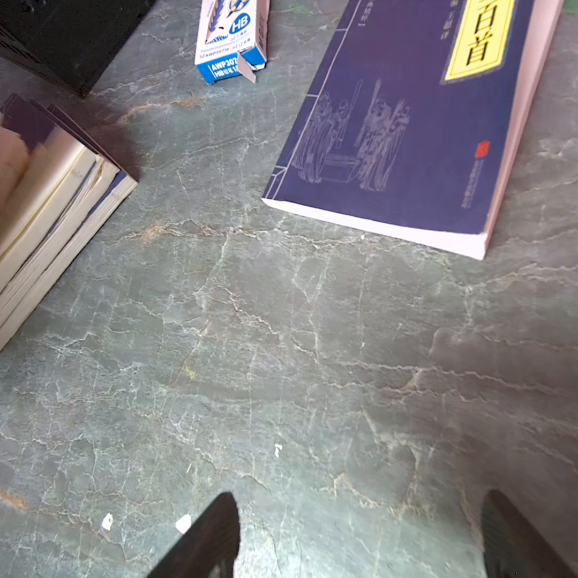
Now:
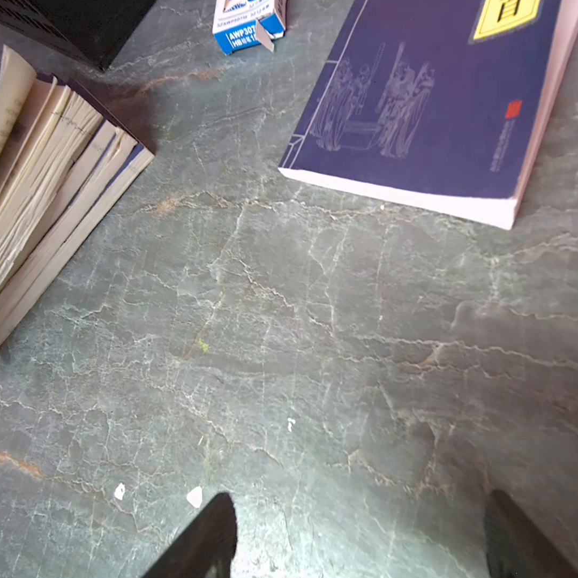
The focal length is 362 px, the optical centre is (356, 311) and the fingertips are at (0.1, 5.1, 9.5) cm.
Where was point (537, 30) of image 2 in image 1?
[502, 76]
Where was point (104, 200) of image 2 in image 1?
[86, 227]
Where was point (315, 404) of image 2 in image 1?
[301, 430]
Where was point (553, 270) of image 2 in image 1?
[522, 298]
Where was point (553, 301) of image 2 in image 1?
[522, 328]
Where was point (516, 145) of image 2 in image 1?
[485, 183]
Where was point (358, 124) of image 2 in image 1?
[338, 157]
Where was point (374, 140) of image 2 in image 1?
[354, 173]
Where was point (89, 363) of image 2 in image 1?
[74, 392]
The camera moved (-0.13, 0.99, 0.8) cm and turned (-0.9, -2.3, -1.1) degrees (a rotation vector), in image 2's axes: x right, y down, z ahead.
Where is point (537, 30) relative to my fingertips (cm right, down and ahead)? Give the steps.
In image 1: (502, 76)
Lens distortion: small
Corrected for the turn = (502, 76) rotated by (0.9, 2.3, 1.1) degrees = (526, 67)
Parallax in y = 67 - 30 = 37 px
Pixels from centre = 67 - 311 = -244 px
Depth = (focal length * move down - pixels from centre * move ahead) / parallax = (362 * 0.99 - (-244) * 0.8) / 37 = (358.38 - (-195.2)) / 37 = 553.58 / 37 = 15.0 cm
Right of the camera ≈ 7.6 cm
Down from the camera ≈ -10.9 cm
From the fingertips = (right, down, depth) - fingertips = (7.6, -10.9, 15.0) - (0.1, 5.1, 9.5) = (7.5, -16.0, 5.5) cm
If I closed now, would that point be between the fingertips? no
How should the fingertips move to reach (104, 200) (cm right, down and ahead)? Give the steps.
In image 1: (86, 227)
Lens distortion: small, but non-square pixels can throw off triangulation
Estimated depth ≈ 24.8 cm
Right of the camera ≈ -17.3 cm
Down from the camera ≈ -7.1 cm
From the fingertips = (right, down, depth) - fingertips = (-17.3, -7.1, 24.8) - (0.1, 5.1, 9.5) = (-17.4, -12.2, 15.3) cm
If I closed now, would that point be between the fingertips? no
